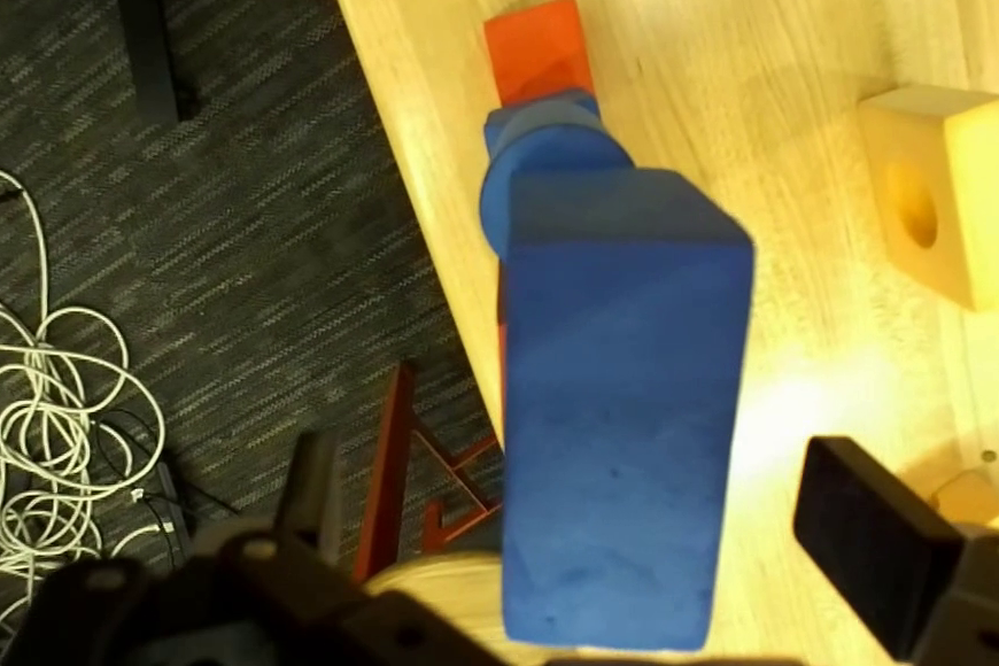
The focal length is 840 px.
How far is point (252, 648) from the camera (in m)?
0.11
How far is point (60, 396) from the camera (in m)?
1.54
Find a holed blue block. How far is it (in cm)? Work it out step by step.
Position in the image: (624, 419)
Edge pixels: (506, 406), (734, 411)
Size in the image = √((734 − 506)² + (411 − 406)²) = 228 px
True size ≈ 3.6 cm
Distance = focal length × true size ÷ size in the image = 840 × 3.6 ÷ 228 = 13.3 cm
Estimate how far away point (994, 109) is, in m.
0.29
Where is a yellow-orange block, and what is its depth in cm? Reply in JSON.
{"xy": [996, 211], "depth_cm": 30.2}
